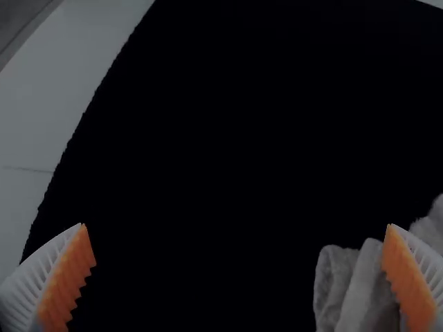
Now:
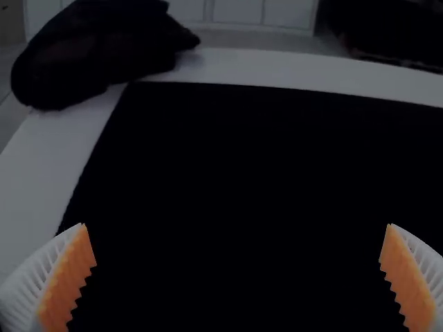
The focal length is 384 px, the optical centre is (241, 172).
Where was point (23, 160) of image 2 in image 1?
[64, 31]
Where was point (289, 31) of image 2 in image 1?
out of view
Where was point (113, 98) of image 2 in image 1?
out of view
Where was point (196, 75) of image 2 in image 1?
out of view
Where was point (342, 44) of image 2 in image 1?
out of view
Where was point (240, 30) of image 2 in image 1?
out of view
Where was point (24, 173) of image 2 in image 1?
[63, 41]
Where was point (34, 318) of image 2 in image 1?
on the gripper
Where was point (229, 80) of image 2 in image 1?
out of view
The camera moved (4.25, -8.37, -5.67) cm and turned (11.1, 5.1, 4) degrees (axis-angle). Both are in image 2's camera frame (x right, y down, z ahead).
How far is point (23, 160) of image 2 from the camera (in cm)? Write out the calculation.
Match in image 1: (64, 31)
Lens distortion: too large to triangulate
Depth by eye ≈ 56.7 cm
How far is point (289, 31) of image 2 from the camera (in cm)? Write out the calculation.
Match in image 1: out of view, so can't triangulate
Depth by eye ≈ 332.3 cm
